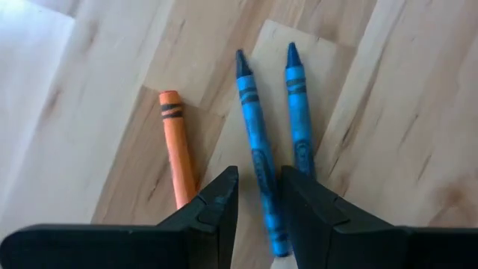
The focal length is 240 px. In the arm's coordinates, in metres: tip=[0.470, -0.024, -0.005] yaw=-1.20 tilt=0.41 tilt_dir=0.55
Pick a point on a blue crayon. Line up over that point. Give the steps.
Blue crayon: at (263, 161)
Where the gripper would land: (263, 178)
Gap right in the picture ≈ 0.000 m
Gap up in the picture ≈ 0.009 m
Picture right, in the arm's axes = (cos(yaw), sin(yaw)) = (cos(-1.20), sin(-1.20)) = (0.362, -0.932)
Picture up, in the arm's axes = (-sin(yaw), cos(yaw)) = (0.932, 0.362)
Move = gap right × picture right + gap up × picture up = 0.000 × (0.362, -0.932) + 0.009 × (0.932, 0.362) = (0.008, 0.003) m
Target = tip + move = (0.470, -0.024) + (0.008, 0.003) = (0.478, -0.021) m
Length of the move = √(0.008² + 0.003²) = 0.009 m
Lined up to begin with (within 0.02 m)? 0.009 < 0.02, so yes
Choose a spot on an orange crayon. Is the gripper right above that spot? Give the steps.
Orange crayon: at (169, 99)
Where the gripper would land: (263, 178)
Gap right in the picture ≈ -0.041 m
Gap up in the picture ≈ 0.036 m
Picture right, in the arm's axes = (cos(yaw), sin(yaw)) = (cos(-1.20), sin(-1.20)) = (0.362, -0.932)
Picture up, in the arm's axes = (-sin(yaw), cos(yaw)) = (0.932, 0.362)
Move = gap right × picture right + gap up × picture up = -0.041 × (0.362, -0.932) + 0.036 × (0.932, 0.362) = (0.019, 0.051) m
Target = tip + move = (0.470, -0.024) + (0.019, 0.051) = (0.489, 0.027) m
Length of the move = √(0.019² + 0.051²) = 0.054 m
Lined up (within 0.02 m)? 0.054 ≥ 0.02, so no
